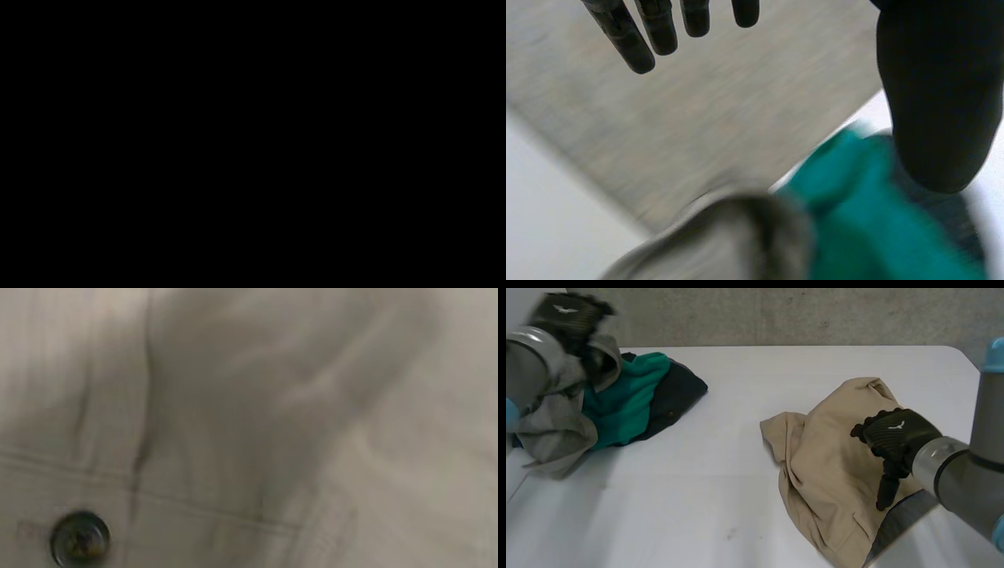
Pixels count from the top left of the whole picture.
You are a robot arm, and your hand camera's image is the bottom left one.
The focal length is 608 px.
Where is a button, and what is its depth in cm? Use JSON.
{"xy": [79, 539], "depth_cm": 17.9}
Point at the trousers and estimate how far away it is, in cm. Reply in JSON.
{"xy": [357, 354], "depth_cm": 24.6}
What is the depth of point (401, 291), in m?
0.263
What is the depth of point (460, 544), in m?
0.234
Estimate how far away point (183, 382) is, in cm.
21.3
